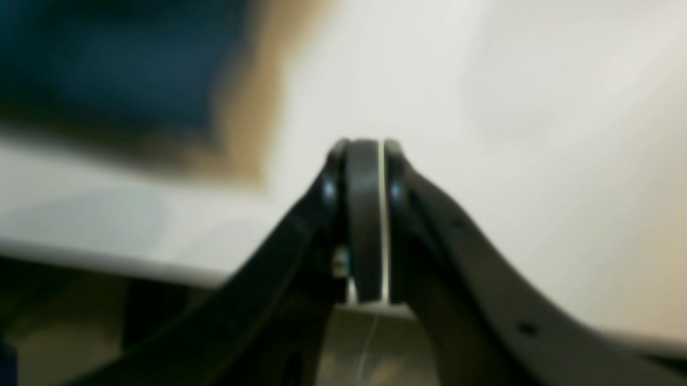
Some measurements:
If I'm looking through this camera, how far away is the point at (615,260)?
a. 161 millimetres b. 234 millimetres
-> b
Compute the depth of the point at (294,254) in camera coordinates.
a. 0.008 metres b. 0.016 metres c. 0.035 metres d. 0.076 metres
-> d
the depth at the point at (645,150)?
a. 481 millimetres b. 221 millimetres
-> b
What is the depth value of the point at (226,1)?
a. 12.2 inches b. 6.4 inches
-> b
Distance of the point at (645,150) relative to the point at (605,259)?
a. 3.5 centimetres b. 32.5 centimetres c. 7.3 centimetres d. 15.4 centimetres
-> c
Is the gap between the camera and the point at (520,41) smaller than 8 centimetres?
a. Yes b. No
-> b
